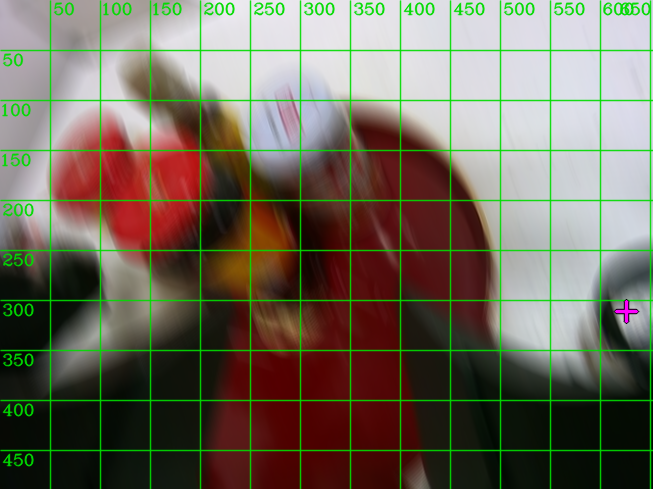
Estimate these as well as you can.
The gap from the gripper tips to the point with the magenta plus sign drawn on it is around 10.0 cm.
